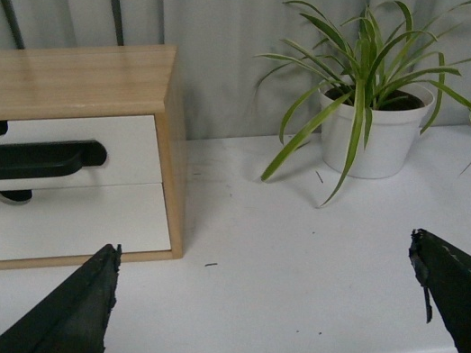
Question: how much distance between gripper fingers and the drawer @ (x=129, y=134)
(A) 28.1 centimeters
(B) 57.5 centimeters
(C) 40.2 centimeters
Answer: A

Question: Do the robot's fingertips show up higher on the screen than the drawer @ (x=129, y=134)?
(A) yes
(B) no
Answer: B

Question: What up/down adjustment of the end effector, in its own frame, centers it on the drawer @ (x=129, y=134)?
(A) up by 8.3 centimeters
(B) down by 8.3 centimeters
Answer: B

